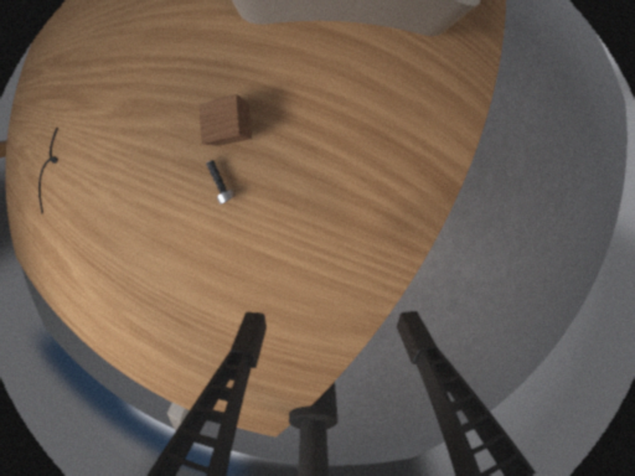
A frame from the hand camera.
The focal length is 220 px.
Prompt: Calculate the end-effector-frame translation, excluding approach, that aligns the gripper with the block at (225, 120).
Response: left 7.2cm and up 11.0cm

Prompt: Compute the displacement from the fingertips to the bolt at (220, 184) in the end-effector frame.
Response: left 8.7cm, up 6.3cm and forward 8.2cm

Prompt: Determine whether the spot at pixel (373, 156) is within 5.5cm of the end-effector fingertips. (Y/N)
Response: N

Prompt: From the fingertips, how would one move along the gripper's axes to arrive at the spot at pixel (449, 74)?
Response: right 11.5cm, up 17.4cm and forward 9.4cm

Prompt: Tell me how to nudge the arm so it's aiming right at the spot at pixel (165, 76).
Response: left 15.4cm and up 17.9cm

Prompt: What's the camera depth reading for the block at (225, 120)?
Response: 12.4cm

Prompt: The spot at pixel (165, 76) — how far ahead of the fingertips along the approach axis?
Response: 9.2cm

